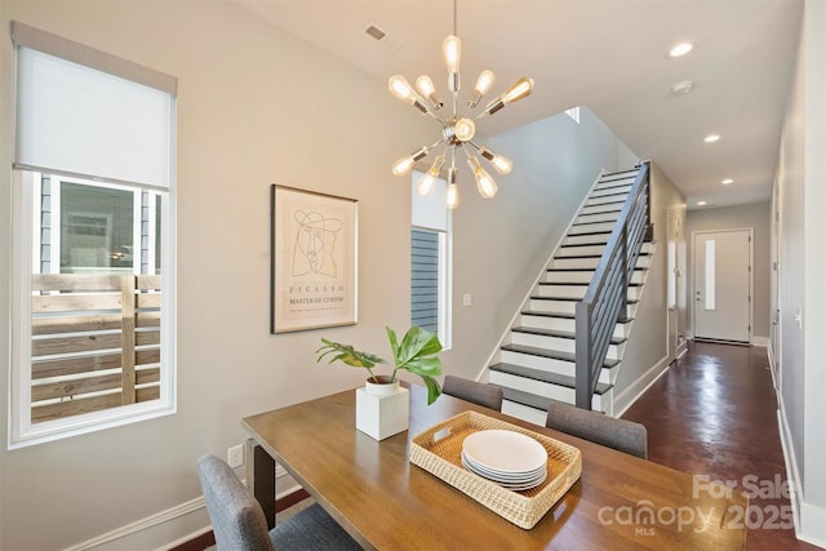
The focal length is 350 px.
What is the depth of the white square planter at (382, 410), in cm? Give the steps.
Edges: (381, 394), (381, 440)
Physical span: about 18.6 cm
Span in pixels = 440 - 394 = 46 px
Distance from the camera = focal length * physical span / span in pixels = 350 * 18.6 / 46 = 141.5 cm
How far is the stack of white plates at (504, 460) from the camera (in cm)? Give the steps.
Edges: (461, 460), (548, 460)
Physical span: about 27.7 cm
Span in pixels = 548 - 461 = 87 px
Distance from the camera = focal length * physical span / span in pixels = 350 * 27.7 / 87 = 111.4 cm
